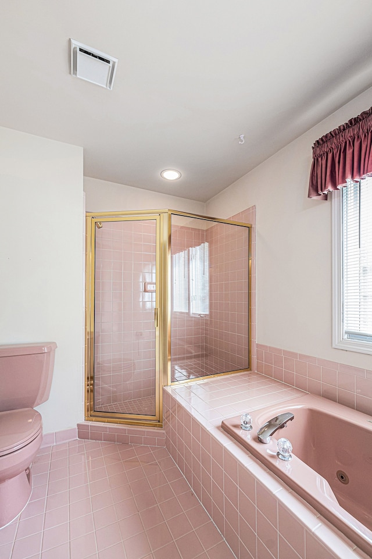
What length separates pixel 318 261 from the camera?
5.65 feet

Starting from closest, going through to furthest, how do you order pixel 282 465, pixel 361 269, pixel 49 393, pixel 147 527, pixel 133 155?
1. pixel 282 465
2. pixel 147 527
3. pixel 361 269
4. pixel 49 393
5. pixel 133 155

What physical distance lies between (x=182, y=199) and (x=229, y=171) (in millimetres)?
845

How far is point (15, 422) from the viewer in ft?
4.72

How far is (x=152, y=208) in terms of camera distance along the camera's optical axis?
9.60 feet

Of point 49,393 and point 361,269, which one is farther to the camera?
point 49,393

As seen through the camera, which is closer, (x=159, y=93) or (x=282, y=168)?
(x=159, y=93)

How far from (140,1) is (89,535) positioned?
2.41m

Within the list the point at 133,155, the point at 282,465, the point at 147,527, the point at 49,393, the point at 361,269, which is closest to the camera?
the point at 282,465

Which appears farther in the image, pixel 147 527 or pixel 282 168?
pixel 282 168

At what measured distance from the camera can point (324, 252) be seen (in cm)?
168

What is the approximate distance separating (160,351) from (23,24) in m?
2.05

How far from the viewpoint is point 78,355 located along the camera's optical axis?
2008 millimetres

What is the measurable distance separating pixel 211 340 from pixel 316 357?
2.90 feet

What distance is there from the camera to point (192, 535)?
118 cm

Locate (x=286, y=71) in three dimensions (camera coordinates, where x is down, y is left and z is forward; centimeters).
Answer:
(-112, -54, 133)

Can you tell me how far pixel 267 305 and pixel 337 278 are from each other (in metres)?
0.68

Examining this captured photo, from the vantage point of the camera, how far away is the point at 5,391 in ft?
5.27

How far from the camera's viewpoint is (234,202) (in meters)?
2.68

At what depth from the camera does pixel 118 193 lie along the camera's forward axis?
8.94ft

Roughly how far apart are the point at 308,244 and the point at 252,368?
124cm

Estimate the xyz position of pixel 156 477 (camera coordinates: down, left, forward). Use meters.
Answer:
(1.26, 0.19, 1.55)

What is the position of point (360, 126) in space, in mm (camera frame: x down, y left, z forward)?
(-862, -985, 1382)
